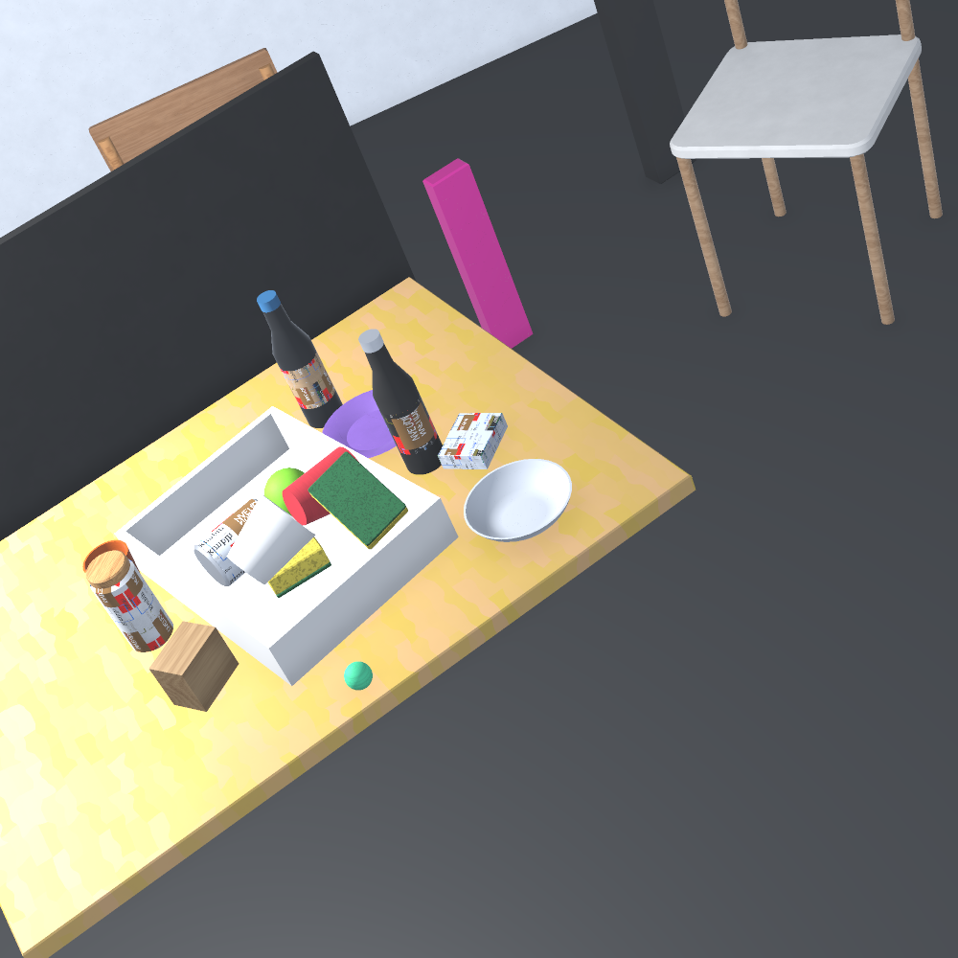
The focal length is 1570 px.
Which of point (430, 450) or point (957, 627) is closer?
point (430, 450)

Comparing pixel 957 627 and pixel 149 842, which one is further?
pixel 957 627

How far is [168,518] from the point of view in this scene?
2.262m

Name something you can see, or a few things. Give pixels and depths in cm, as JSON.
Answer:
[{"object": "box", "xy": [472, 441], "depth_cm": 219.6}]

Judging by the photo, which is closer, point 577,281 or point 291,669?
point 291,669

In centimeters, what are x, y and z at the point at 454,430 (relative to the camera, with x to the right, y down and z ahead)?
(-3.5, -6.9, 222.7)

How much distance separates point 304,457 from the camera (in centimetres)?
233.6

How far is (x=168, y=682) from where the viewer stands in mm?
1999

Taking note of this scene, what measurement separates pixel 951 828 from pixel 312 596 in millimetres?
1102

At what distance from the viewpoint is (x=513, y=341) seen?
147.66 inches

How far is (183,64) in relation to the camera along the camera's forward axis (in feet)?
15.183

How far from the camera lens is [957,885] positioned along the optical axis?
239.0 centimetres

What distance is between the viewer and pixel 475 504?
2101mm

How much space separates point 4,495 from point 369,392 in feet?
1.925

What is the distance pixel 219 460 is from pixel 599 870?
95.1 cm

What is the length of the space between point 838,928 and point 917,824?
0.721 feet

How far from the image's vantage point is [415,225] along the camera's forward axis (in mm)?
4324

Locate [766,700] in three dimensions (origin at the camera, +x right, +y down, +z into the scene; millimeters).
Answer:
(506, 390, 2759)
